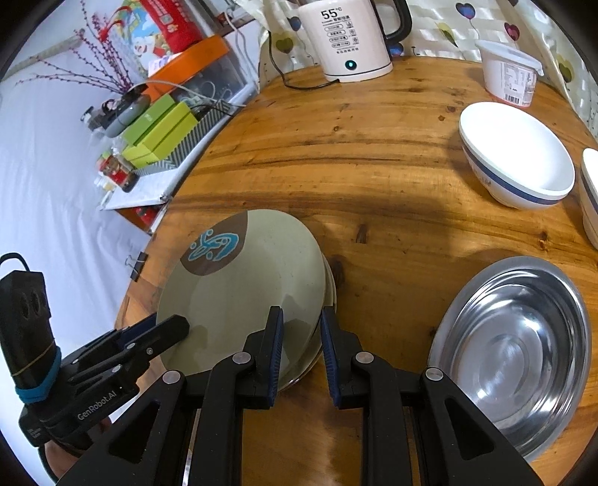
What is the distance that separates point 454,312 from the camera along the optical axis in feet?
0.318

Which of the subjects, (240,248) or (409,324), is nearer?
(409,324)

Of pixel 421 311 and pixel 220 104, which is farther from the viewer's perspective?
pixel 220 104

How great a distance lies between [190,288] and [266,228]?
0.083 metres

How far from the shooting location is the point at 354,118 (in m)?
0.267

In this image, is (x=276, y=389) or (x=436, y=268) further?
(x=436, y=268)

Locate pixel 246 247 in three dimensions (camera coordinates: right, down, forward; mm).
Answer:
(-40, -5, 175)

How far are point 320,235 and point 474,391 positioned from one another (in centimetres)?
17.7

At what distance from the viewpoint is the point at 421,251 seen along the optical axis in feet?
0.521

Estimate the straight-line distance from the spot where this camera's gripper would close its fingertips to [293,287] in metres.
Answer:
0.019

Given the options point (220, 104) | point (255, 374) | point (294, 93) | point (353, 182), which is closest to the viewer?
point (255, 374)

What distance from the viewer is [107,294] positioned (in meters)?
0.843

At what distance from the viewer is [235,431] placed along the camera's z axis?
0.046 m

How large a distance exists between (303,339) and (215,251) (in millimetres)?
111

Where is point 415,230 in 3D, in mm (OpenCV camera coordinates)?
(95, -19, 168)

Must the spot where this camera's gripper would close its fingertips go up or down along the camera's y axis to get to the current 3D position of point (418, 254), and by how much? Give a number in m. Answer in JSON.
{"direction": "up", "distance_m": 0.036}

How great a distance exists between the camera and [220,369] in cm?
7.0

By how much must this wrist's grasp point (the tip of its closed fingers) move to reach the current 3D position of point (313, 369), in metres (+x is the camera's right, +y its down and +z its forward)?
(0.009, 0.047, 0.023)

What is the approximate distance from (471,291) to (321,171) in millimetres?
193

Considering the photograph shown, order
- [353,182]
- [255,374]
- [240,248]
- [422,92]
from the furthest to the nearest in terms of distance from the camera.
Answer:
[422,92], [353,182], [240,248], [255,374]

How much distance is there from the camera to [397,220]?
17.8cm

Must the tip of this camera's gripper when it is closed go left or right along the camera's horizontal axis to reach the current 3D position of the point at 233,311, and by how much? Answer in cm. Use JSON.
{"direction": "left", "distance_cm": 4.7}

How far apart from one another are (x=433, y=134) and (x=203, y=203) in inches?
12.56

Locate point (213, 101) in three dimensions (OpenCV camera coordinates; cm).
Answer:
(-23.1, -41.6, 49.5)

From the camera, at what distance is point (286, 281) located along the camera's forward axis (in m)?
0.144

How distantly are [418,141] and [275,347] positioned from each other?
0.248 meters

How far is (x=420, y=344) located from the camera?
0.428 ft
